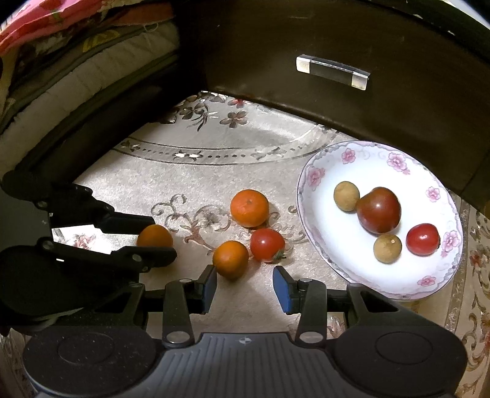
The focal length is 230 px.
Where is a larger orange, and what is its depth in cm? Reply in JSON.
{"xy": [249, 207], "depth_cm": 19.9}
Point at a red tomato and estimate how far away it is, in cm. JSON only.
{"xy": [267, 245], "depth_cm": 18.1}
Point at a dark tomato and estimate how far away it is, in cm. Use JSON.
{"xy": [379, 209], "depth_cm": 17.0}
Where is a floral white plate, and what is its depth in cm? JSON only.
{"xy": [398, 281], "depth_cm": 15.7}
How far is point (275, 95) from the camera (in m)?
0.30
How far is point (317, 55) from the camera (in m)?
0.22
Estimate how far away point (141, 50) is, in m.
0.27
